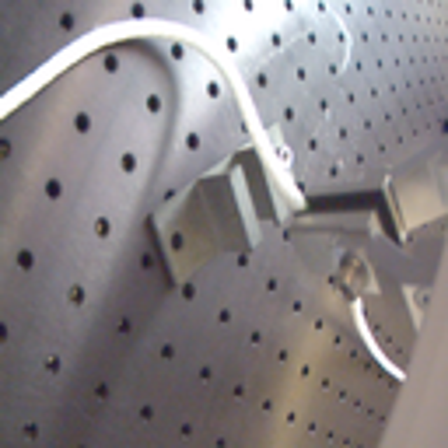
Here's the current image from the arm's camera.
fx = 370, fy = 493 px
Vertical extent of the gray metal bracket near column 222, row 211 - 3.0 cm
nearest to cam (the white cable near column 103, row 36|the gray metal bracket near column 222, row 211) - the white cable
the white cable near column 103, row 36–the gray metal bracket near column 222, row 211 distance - 8.0 cm
